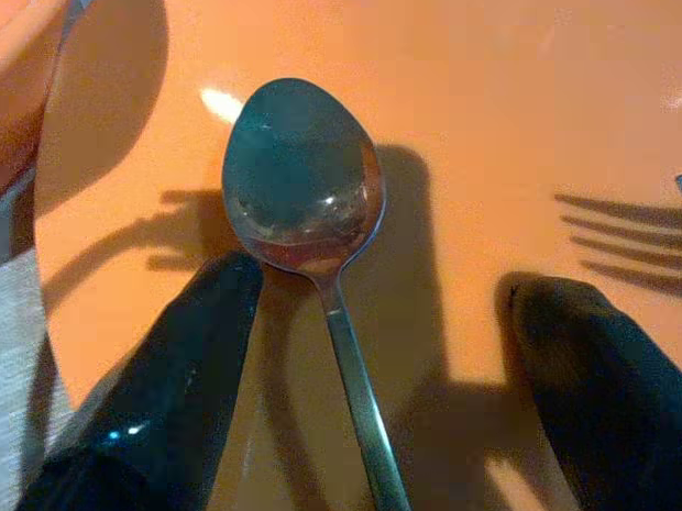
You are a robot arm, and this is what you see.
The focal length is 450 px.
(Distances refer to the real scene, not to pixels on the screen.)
1. Judging from the image, how far is the spot at pixel (633, 292) from the spot at pixel (518, 419)?
~4.1 centimeters
2. At which pixel can you see the spoon, and how far away, in cm?
(311, 221), 10.6 centimeters
3. How far is the spot at pixel (36, 210) from the spot at pixel (437, 213)?
~10.0 centimeters
